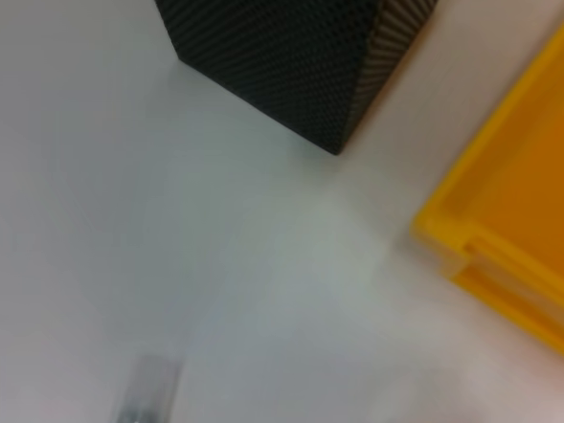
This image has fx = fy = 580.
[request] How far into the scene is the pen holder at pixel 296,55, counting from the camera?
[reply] That's 15.6cm.
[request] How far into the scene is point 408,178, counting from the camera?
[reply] That's 20.7cm.
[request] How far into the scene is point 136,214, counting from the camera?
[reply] That's 20.6cm.
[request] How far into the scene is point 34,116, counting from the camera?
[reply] That's 21.5cm.
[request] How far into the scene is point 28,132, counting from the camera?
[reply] That's 21.3cm.
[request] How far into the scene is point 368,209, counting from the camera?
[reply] That's 20.4cm.
